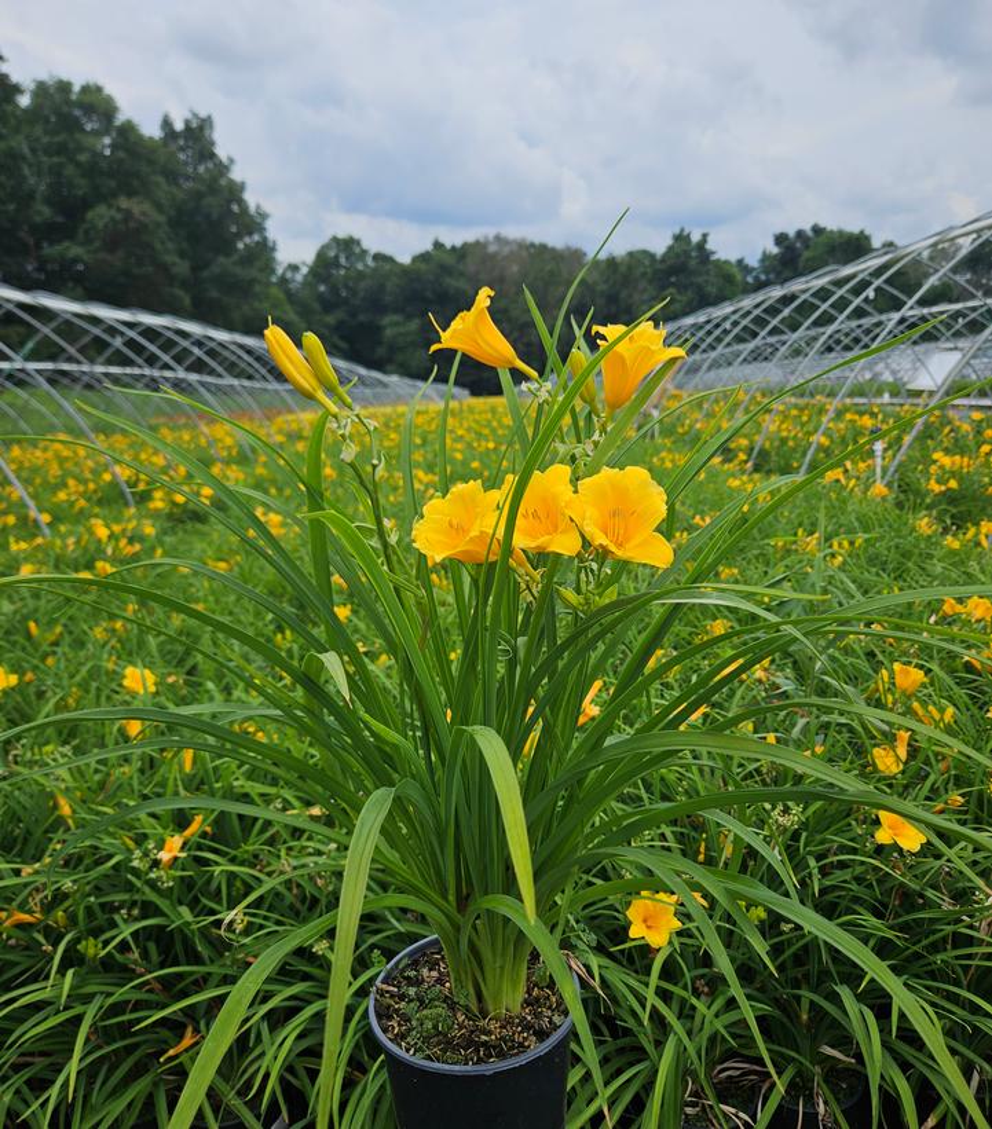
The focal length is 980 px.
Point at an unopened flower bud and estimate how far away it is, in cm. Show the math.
Location: (295, 366)
Endpoints: (267, 329), (332, 413)
Size in pixels = √((332 − 267)² + (413 − 329)²) = 106 px
Actual size ≈ 8.2 cm
Depth = focal length × actual size / size in pixels = 980 × 8.2 / 106 = 75.8 cm
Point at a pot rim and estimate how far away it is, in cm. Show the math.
Location: (453, 1066)
Endpoints: (370, 992), (533, 1060)
Size in pixels = √((533 − 370)² + (1060 − 992)²) = 177 px
Actual size ≈ 14.6 cm
Depth = focal length × actual size / size in pixels = 980 × 14.6 / 177 = 80.8 cm
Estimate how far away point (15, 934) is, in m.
1.139
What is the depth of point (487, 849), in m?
0.809
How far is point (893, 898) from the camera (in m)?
1.096
